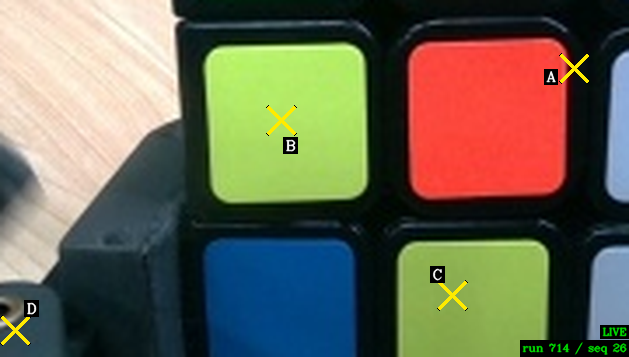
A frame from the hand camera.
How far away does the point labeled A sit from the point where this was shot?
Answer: The camera is 6.7 centimetres from the point labeled A.
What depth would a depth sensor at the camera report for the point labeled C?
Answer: The point labeled C sits about 7.6 centimetres away.
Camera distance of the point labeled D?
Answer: Depth: 6.5 centimetres.
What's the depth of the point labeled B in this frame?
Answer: Roughly 7.2 centimetres.
